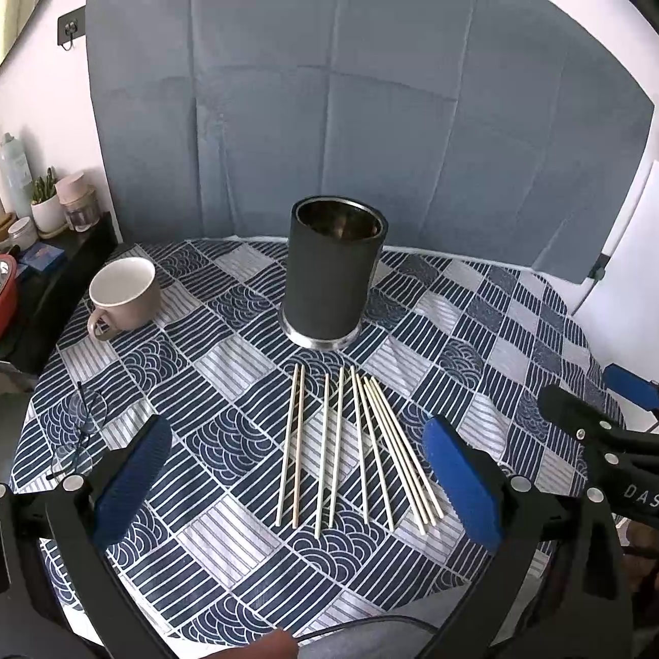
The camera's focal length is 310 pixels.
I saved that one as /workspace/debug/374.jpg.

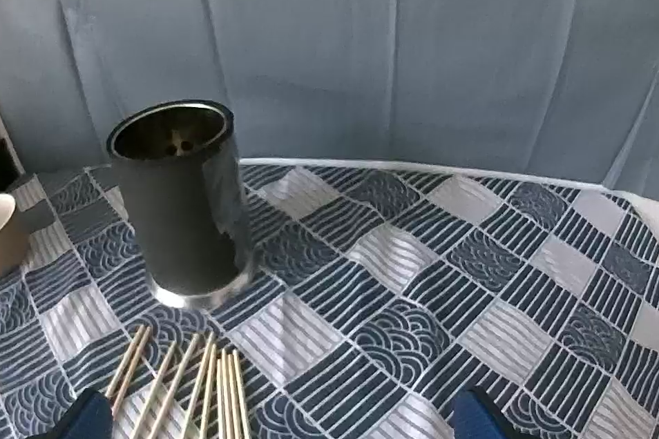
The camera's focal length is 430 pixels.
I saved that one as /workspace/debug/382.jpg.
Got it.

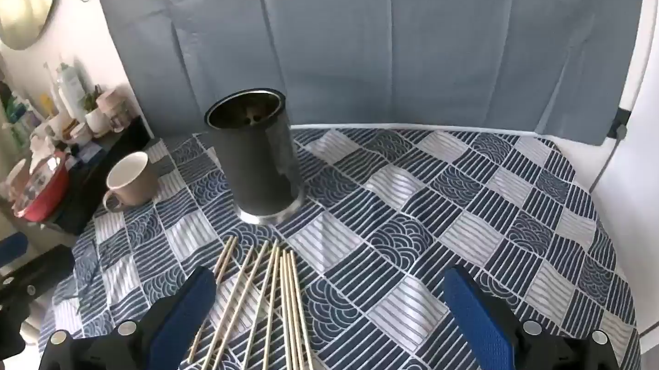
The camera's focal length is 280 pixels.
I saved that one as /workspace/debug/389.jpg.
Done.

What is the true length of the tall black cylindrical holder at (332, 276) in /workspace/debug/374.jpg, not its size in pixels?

My estimate is 19.9 centimetres.

